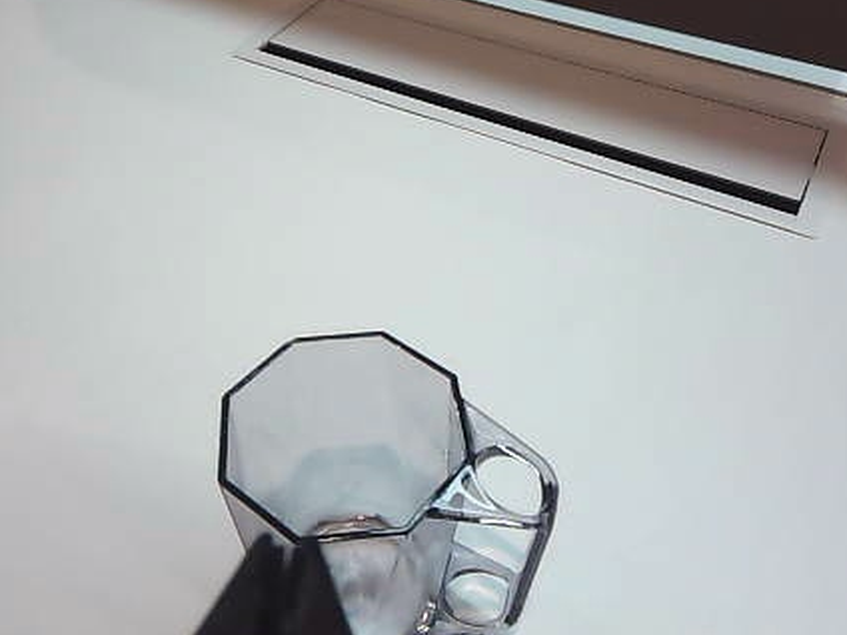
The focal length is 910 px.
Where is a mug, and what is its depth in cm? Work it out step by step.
Position in the image: (354, 446)
Opposite edges: (257, 368), (514, 620)
Size in the image = √((514 − 257)² + (620 − 368)²) = 360 px
Real size ≈ 12.9 cm
Distance = focal length × real size ÷ size in the image = 910 × 12.9 ÷ 360 = 32.6 cm
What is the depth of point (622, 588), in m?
0.349
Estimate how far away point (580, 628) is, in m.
0.338
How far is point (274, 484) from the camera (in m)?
0.333
